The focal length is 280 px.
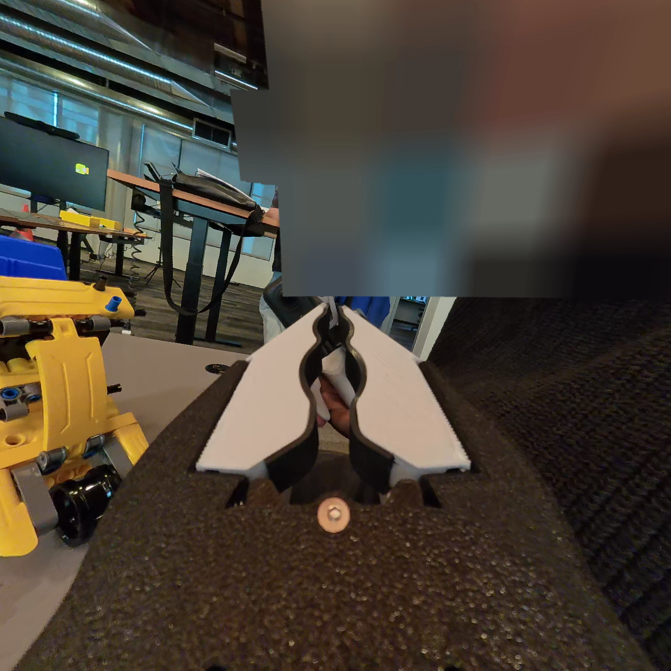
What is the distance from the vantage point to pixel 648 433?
11.6 cm

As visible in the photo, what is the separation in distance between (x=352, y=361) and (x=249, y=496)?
2.18 inches

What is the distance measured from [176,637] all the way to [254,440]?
0.113ft

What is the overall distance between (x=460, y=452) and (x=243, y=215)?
58.98 inches

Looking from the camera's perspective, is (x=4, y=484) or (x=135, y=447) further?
(x=135, y=447)

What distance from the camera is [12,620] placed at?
0.110m

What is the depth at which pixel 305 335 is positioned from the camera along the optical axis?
0.357 ft

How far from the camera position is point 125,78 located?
156.01 inches

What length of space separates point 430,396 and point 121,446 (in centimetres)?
17.9

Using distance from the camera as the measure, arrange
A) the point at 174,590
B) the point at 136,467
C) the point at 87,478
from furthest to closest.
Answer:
the point at 87,478 → the point at 136,467 → the point at 174,590

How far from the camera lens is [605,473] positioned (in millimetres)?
120

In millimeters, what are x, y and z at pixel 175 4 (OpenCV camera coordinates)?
(-1827, -3779, 3210)

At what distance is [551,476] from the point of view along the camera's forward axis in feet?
0.447

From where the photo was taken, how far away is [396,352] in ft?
0.327

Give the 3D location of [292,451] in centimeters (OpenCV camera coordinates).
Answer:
(-1.0, 2.8, 6.8)

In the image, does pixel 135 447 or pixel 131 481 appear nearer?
pixel 131 481

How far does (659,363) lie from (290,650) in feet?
0.639

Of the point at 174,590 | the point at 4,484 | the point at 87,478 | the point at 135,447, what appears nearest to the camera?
the point at 174,590

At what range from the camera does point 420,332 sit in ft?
10.058

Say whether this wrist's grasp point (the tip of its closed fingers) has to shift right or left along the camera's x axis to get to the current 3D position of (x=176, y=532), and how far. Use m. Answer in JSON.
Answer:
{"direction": "left", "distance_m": 0.030}

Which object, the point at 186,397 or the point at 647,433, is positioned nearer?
the point at 647,433

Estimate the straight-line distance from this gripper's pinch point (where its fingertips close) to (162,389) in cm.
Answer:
24.2

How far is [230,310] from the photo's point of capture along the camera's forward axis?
13.556 feet

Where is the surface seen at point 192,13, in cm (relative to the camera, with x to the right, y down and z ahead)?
(-165.4, -371.3, 324.6)

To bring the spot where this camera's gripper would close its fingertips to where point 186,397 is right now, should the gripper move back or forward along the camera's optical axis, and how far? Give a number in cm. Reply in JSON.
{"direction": "forward", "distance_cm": 13.8}

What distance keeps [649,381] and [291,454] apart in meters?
0.177

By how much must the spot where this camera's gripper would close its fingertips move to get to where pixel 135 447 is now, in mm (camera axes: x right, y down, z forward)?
(-119, 81, 15)
